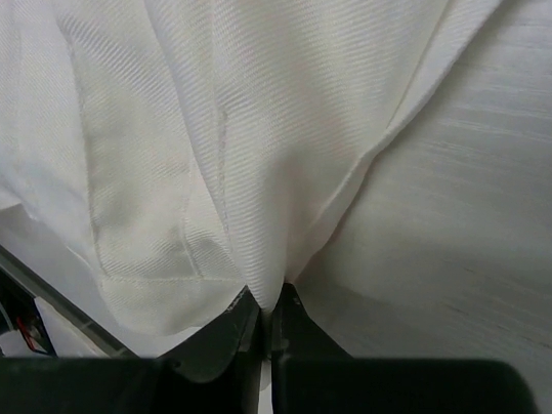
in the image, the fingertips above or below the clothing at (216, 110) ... below
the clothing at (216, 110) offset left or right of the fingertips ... 0.5 in to the left
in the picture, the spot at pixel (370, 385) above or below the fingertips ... below
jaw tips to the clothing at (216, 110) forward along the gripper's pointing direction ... 0.6 in
